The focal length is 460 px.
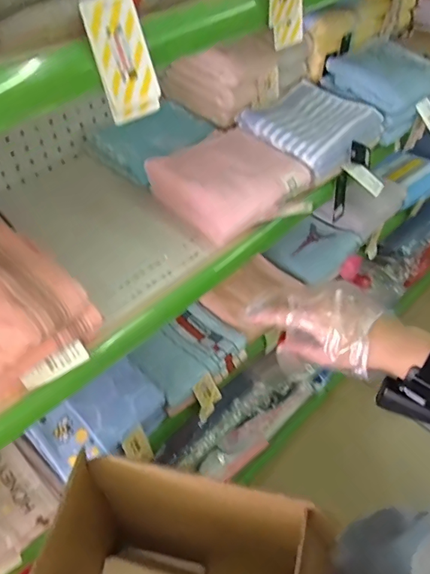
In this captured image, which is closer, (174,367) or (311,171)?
(311,171)

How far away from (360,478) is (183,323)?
0.911 meters

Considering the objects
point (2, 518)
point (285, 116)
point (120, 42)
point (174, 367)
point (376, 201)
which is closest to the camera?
point (120, 42)

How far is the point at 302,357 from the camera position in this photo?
498 millimetres

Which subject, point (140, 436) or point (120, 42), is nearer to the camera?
point (120, 42)

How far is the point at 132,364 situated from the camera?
79.9 centimetres

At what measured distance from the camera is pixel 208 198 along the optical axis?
639 mm

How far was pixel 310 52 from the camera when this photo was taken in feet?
2.739

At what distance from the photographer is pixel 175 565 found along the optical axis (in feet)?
2.985

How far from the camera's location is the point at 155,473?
59.9 cm

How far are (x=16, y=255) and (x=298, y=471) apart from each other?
4.085 feet

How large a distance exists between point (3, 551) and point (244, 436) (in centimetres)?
85.8

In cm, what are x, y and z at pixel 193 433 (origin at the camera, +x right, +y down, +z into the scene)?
(-4.7, 33.3, 105.3)

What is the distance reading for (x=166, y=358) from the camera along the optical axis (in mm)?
847

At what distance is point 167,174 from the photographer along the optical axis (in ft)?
2.152

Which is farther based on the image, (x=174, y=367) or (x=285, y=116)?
(x=174, y=367)

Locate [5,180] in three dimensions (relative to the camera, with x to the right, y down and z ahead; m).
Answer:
(-0.337, -0.173, 0.753)

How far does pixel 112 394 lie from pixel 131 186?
0.338m

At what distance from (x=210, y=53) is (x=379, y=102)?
304mm

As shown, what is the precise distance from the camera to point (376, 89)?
0.789 m

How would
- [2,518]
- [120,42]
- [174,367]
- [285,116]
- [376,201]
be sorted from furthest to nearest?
[376,201]
[174,367]
[285,116]
[2,518]
[120,42]

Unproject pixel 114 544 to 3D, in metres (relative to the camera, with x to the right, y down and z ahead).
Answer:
(-0.194, 0.498, 0.902)

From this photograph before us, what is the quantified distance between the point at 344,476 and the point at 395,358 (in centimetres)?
115.0
